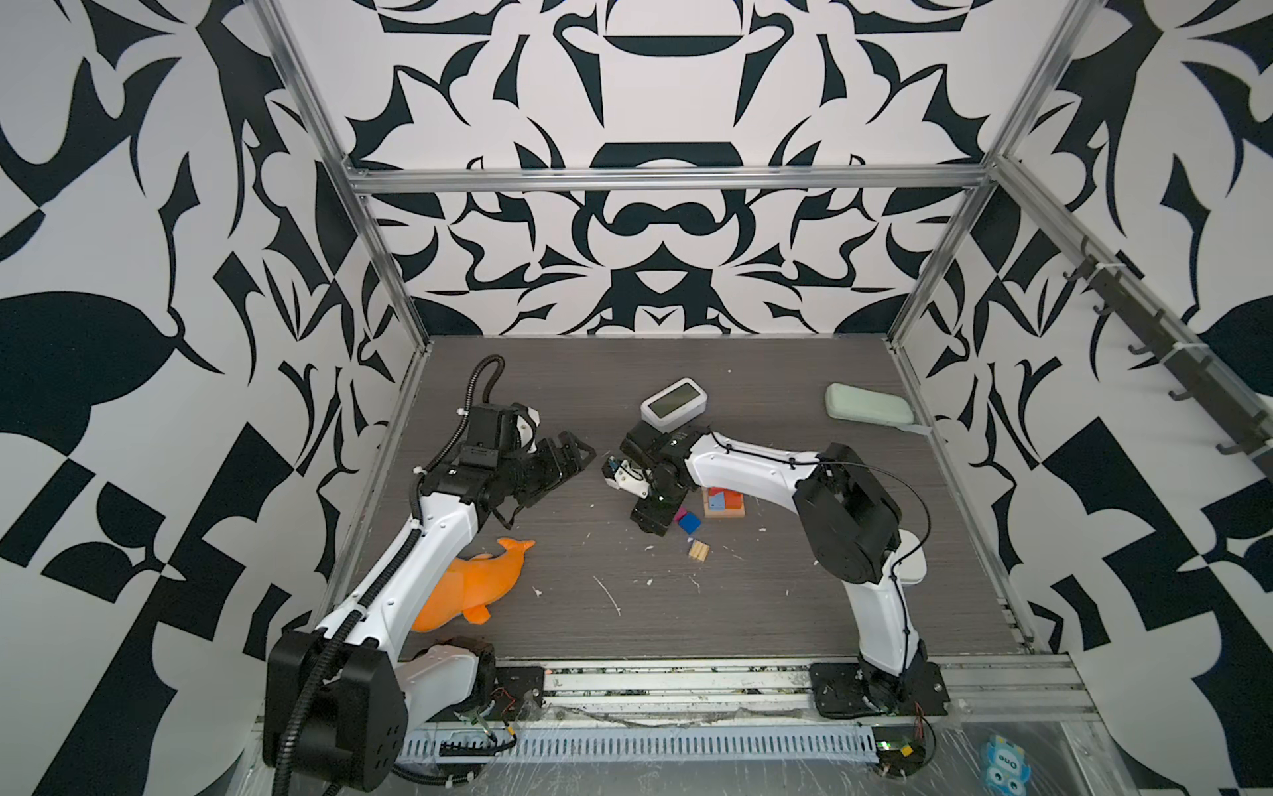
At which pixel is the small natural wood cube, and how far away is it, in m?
(698, 550), 0.883 m
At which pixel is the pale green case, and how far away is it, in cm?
(855, 402), 108.3 cm
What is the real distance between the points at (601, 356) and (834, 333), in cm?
59.5
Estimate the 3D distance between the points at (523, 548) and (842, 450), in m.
0.581
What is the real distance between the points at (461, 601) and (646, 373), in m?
0.612
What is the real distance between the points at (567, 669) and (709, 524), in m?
0.340
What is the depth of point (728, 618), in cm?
82.8
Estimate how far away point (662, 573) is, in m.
0.872
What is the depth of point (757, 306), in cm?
121.9
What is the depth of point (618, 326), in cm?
126.1
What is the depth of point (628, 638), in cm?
80.6
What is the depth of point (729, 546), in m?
0.904
